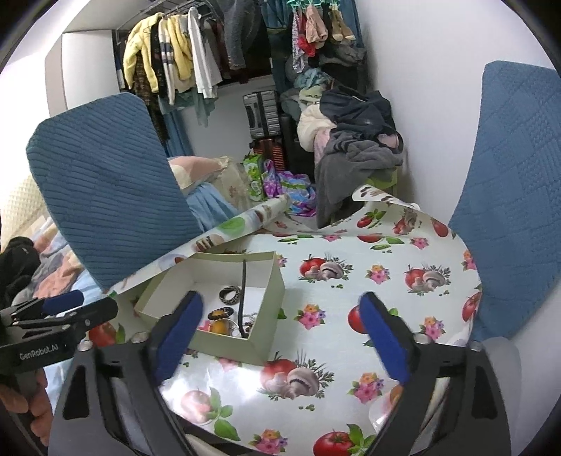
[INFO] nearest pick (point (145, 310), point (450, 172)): point (145, 310)
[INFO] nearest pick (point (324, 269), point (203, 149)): point (324, 269)
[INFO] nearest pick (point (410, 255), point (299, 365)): point (299, 365)
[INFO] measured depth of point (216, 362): 33.5cm
